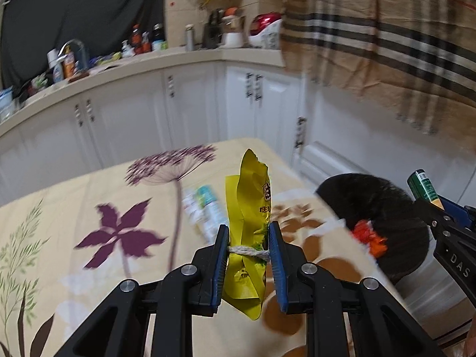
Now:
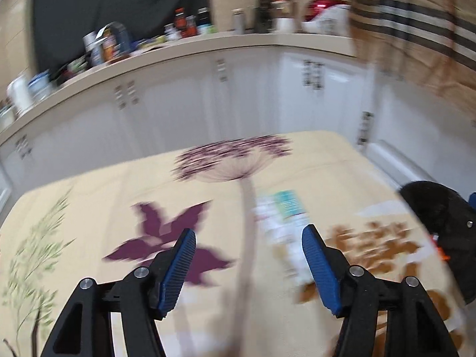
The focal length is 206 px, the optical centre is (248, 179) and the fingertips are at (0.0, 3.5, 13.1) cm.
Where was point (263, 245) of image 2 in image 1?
[187, 225]
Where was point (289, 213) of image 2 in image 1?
[206, 201]
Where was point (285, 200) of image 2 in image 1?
[204, 192]
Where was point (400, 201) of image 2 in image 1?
[308, 188]
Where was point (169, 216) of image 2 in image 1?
[120, 212]
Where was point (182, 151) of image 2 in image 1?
[133, 162]
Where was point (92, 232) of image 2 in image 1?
[64, 230]
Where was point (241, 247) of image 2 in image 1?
[172, 227]
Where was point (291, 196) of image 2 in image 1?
[208, 189]
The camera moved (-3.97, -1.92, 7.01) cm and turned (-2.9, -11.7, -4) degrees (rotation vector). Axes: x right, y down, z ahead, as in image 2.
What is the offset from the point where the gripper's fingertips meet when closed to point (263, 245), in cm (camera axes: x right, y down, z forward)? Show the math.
Match in image 1: (187, 225)
Lens distortion: too large to triangulate
Depth by eye ≈ 17.8 cm
Right of the camera ≈ 1.3 cm
Down from the camera ≈ 5.9 cm
Offset = (right, down, depth) - fingertips = (1.3, 5.9, 17.8) - (0.0, 3.5, 13.1) = (1.3, 2.4, 4.7) cm
Is that point where the fingertips would close? no
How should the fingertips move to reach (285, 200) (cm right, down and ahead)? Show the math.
Match in image 1: (204, 192)
Lens distortion: small
Without the rotation = (204, 192) rotated by (2.9, 11.7, 4) degrees = (246, 180)
Parallax in x = 246 - 285 = -39 px
Pixels from centre = 246 - 248 = -2 px
Depth = (focal length * move right - pixels from centre * move ahead) / parallax = (206 * (-3.97) - (-2) * 7.01) / (-39) = (-817.82 - (-14.02)) / (-39) = -803.8 / (-39) = 20.6 cm
Right of the camera = (x - centre x) * depth / focal length = (285 - 248) * 20.6 / 206 = 3.7 cm
Down from the camera = (y - centre y) * depth / focal length = (200 - 179) * 20.6 / 206 = 2.1 cm
Offset = (right, down, depth) - fingertips = (3.7, 2.1, 20.6) - (0.0, 3.5, 13.1) = (3.7, -1.4, 7.5) cm
Is that point where the fingertips would close? no
